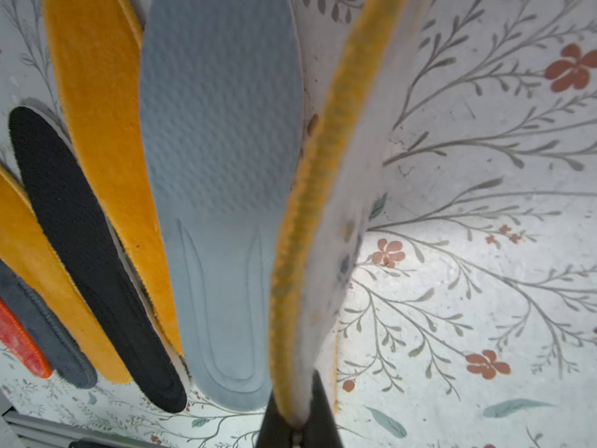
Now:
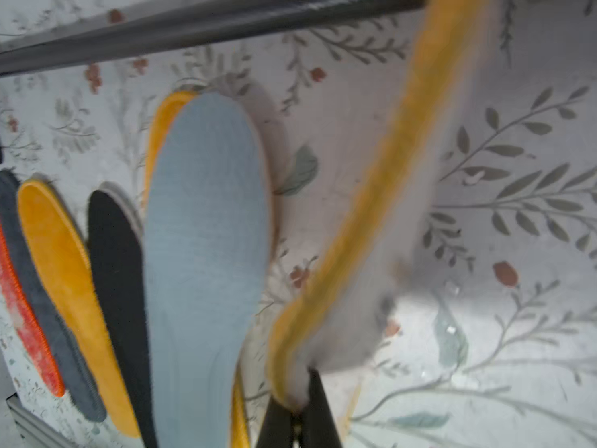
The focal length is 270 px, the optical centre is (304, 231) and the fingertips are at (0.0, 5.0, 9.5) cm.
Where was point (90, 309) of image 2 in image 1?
[46, 256]
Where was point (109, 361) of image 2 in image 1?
[79, 305]
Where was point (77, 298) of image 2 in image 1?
[30, 249]
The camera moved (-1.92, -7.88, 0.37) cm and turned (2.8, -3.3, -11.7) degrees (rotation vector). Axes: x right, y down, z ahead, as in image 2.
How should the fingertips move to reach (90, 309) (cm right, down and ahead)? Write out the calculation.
Same point in image 1: (46, 256)
Lens distortion: small
Without the rotation = (46, 256) rotated by (-2.8, 3.3, 11.7) degrees = (73, 219)
Disparity in y = 219 - 309 = -90 px
Pixels from centre = 219 - 231 = -12 px
Depth = (focal length * move down - pixels from centre * move ahead) / disparity = (270 * (-7.88) - (-12) * 0.37) / (-90) = (-2127.6 - (-4.44)) / (-90) = -2123.16 / (-90) = 23.6 cm
Right of the camera ≈ -18.7 cm
Down from the camera ≈ 6.5 cm
From the fingertips = (right, down, depth) - fingertips = (-18.7, 6.5, 23.6) - (0.0, 5.0, 9.5) = (-18.7, 1.5, 14.1) cm
Would closing now pinch that exact spot? no
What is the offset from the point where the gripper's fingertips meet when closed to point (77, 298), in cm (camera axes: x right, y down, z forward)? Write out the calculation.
Same point in image 1: (30, 249)
Lens distortion: small
Without the rotation = (30, 249) rotated by (-2.8, 3.3, 11.7) degrees = (61, 209)
Disparity in y = 209 - 298 = -89 px
Pixels from centre = 209 - 231 = -22 px
Depth = (focal length * move down - pixels from centre * move ahead) / disparity = (270 * (-7.88) - (-22) * 0.37) / (-89) = (-2127.6 - (-8.14)) / (-89) = -2119.46 / (-89) = 23.8 cm
Right of the camera ≈ -20.0 cm
Down from the camera ≈ 5.5 cm
From the fingertips = (right, down, depth) - fingertips = (-20.0, 5.5, 23.8) - (0.0, 5.0, 9.5) = (-20.0, 0.5, 14.3) cm
Would closing now pinch that exact spot? no
